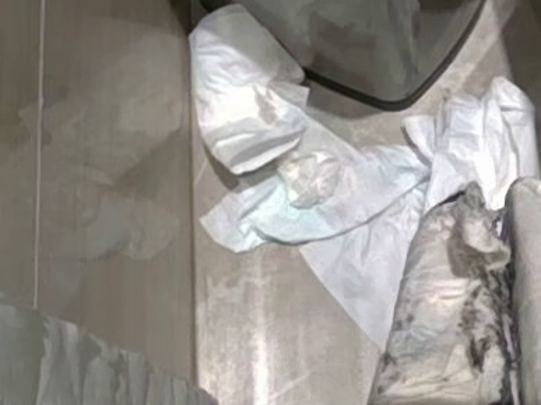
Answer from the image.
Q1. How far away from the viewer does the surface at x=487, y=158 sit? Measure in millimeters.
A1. about 682 mm

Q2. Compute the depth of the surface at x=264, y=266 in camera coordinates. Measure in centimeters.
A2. about 71.3 cm

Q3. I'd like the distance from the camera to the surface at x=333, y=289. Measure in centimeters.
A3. about 69.9 cm

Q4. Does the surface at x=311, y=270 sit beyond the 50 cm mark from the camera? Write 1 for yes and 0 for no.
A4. 1

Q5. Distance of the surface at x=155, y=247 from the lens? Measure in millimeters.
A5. about 636 mm

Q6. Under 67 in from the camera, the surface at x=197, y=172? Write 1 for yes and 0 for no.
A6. 1

